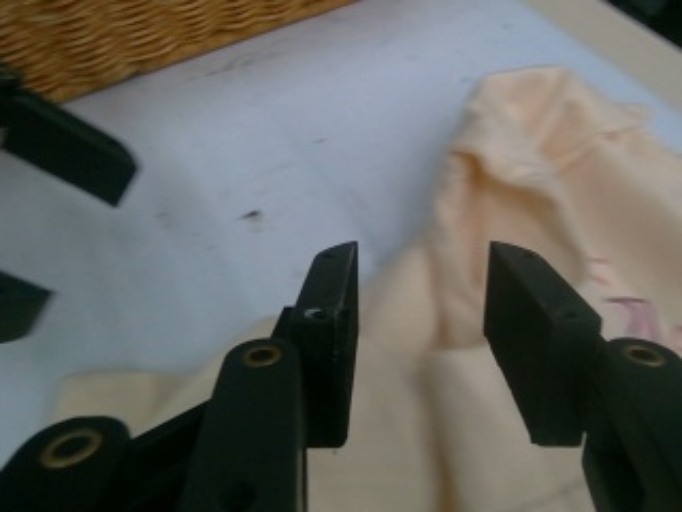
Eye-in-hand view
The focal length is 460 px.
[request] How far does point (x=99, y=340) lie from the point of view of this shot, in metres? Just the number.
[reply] 0.194
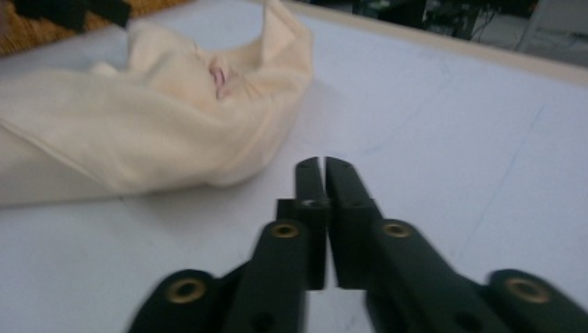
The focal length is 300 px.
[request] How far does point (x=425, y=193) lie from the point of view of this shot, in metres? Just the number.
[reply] 0.182
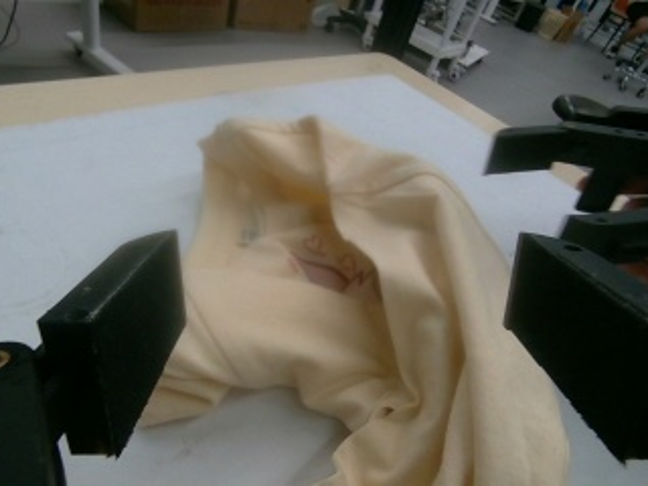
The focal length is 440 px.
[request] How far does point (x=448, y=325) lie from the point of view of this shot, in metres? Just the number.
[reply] 0.169
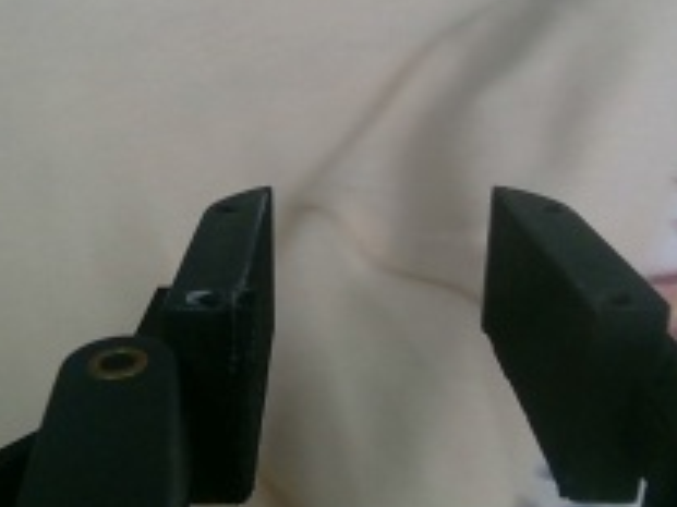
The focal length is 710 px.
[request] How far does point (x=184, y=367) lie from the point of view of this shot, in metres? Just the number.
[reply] 0.075
